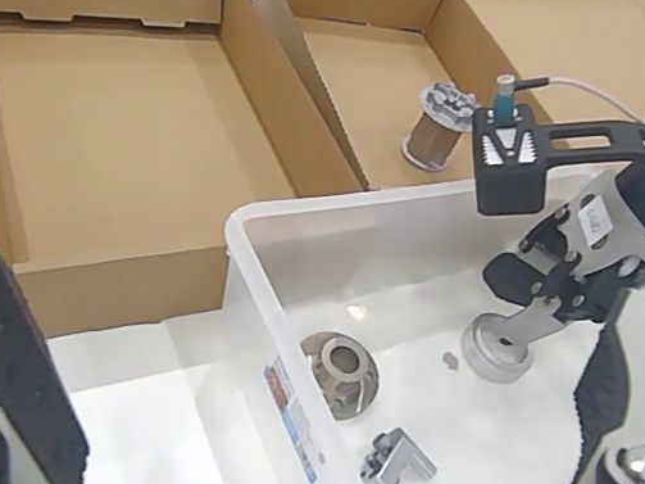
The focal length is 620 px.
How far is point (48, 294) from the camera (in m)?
0.32
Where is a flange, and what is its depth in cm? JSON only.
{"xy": [343, 367], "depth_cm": 38.2}
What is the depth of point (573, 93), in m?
0.55
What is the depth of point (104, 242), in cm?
39.7
